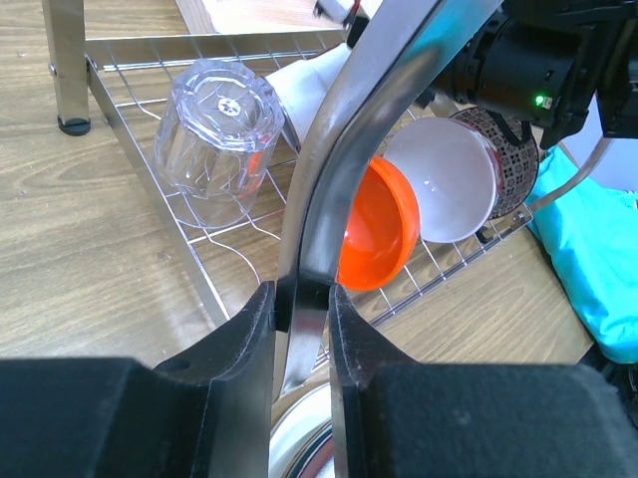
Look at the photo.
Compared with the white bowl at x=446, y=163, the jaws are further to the left in the image.
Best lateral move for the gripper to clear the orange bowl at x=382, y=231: left.
